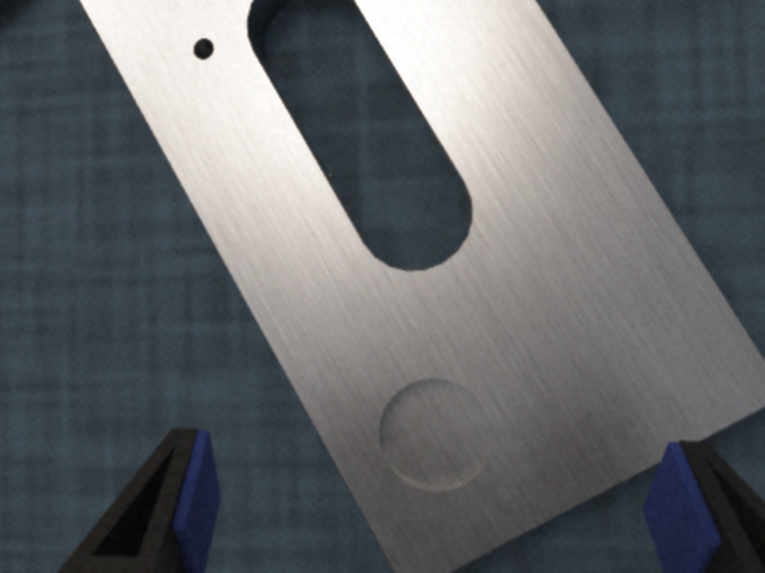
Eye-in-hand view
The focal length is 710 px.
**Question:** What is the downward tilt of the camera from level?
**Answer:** Approx. 83 degrees.

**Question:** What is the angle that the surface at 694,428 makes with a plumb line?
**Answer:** Approx. 90 degrees.

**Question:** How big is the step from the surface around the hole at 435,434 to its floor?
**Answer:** Approx. 4 millimetres.

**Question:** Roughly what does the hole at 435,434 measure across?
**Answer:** Approx. 26 millimetres.

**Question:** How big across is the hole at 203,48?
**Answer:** Approx. 6 millimetres.

